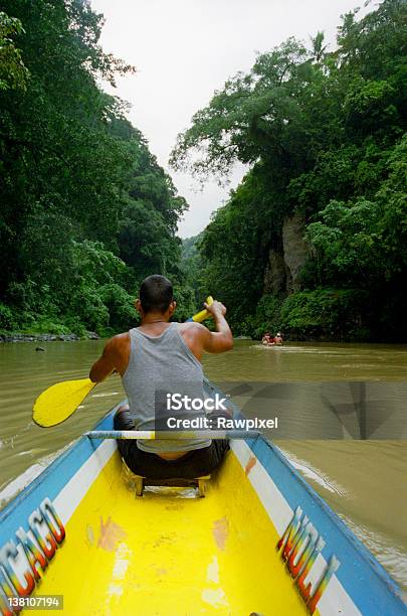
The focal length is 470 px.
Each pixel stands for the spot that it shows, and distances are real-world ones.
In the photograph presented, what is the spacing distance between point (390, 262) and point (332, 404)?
984 cm

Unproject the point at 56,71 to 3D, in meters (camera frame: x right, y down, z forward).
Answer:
(-3.15, -5.06, 10.02)

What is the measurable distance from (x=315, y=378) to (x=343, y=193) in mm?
13474

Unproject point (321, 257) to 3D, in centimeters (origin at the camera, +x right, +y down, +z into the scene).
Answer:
(487, -210, 1936)

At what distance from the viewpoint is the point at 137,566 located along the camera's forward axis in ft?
5.55

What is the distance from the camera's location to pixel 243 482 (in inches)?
82.0

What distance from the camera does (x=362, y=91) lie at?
17.0m

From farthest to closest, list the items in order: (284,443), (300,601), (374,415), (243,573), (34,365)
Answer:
1. (34,365)
2. (374,415)
3. (284,443)
4. (243,573)
5. (300,601)

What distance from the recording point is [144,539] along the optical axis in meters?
1.90

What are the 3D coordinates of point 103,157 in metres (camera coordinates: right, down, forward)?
(-2.35, -3.51, 10.91)

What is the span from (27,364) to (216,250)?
61.6 feet

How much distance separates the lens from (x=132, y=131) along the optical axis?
4156 centimetres

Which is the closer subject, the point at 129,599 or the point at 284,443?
the point at 129,599

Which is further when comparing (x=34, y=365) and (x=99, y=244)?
(x=99, y=244)

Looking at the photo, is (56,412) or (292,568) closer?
(292,568)

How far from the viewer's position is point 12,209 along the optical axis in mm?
12516

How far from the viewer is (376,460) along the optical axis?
3.16 m

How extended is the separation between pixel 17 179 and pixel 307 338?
12.5 meters

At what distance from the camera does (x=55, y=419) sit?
9.78 feet

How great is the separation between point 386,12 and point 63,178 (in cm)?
1404

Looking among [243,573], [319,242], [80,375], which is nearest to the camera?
[243,573]

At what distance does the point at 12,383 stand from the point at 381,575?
19.9 ft

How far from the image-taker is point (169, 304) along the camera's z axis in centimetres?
225
